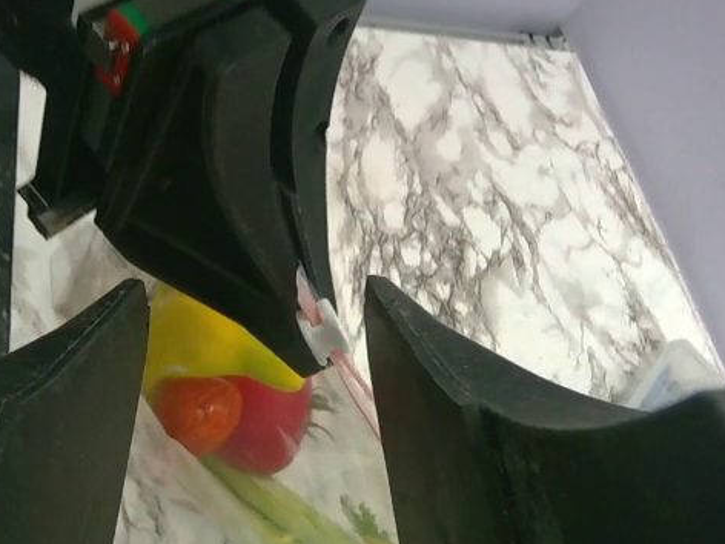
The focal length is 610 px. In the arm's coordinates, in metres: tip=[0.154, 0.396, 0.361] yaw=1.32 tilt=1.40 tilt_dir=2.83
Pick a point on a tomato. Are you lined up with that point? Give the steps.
Tomato: at (198, 409)
Spot straight below the gripper: (166, 405)
Gap right in the picture ≈ 0.014 m
Gap up in the picture ≈ -0.002 m
Picture right, in the arm's axes = (cos(yaw), sin(yaw)) = (cos(1.32), sin(1.32)) = (0.248, 0.969)
Picture up, in the arm's axes = (-sin(yaw), cos(yaw)) = (-0.969, 0.248)
Move = gap right · picture right + gap up · picture up = 0.014 · (0.248, 0.969) + (-0.002) · (-0.969, 0.248) = (0.005, 0.013) m
New position = tip + move = (0.154, 0.396) + (0.005, 0.013) = (0.159, 0.409) m
Distance to move = √(0.005² + 0.013²) = 0.014 m
Lined up (within 0.02 m)? 0.014 < 0.02, so yes
